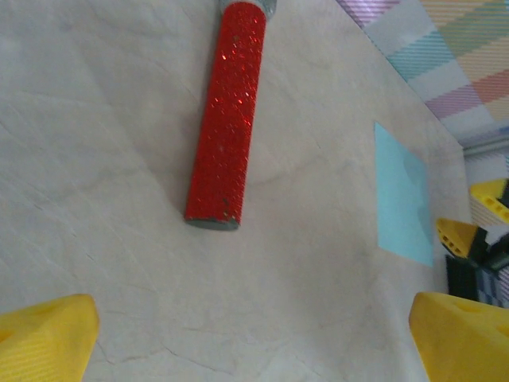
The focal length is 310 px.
**Question:** how far left or right do the fingers have to go to be in line with the red glittery tube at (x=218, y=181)
[centimetres]
**Answer:** Approximately 2.2 cm left.

**Question:** Robot, how far forward along the tool axis is the red glittery tube from your fingertips? [centimetres]
**Answer:** 12.5 cm in the pointing direction.

